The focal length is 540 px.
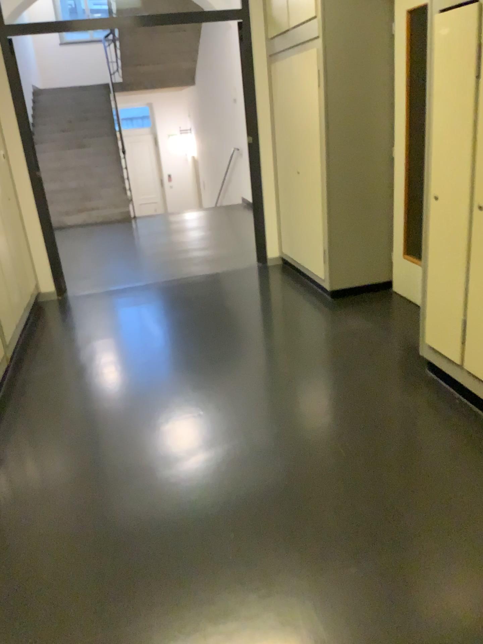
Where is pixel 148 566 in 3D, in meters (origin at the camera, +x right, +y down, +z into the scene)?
(-0.32, 0.88, 1.88)

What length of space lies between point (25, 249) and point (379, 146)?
289 centimetres

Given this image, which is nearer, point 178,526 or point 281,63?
point 178,526

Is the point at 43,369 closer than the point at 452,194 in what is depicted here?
No

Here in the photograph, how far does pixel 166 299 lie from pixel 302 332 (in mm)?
1397

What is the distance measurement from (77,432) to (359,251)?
2468 millimetres

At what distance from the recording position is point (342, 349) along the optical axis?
11.2 ft

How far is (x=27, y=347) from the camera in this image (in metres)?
3.88

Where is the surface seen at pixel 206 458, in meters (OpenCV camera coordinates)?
(-0.15, 0.65, 2.45)

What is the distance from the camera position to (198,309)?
430 centimetres

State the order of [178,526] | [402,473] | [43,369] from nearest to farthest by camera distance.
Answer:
[178,526]
[402,473]
[43,369]

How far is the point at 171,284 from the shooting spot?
16.4 feet

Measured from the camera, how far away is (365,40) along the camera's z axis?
361 cm

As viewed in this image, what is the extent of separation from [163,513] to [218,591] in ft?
1.52

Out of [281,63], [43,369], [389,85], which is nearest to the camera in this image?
[43,369]

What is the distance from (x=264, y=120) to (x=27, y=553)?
4051 millimetres

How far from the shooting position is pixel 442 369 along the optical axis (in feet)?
9.22

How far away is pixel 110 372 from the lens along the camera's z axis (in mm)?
3391

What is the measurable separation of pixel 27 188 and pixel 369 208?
9.35 ft

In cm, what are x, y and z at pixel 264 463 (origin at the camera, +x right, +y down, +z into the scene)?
(10, 65, 238)

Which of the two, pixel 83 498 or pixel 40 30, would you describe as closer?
pixel 83 498

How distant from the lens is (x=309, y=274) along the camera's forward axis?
182 inches

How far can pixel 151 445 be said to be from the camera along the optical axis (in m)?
2.59
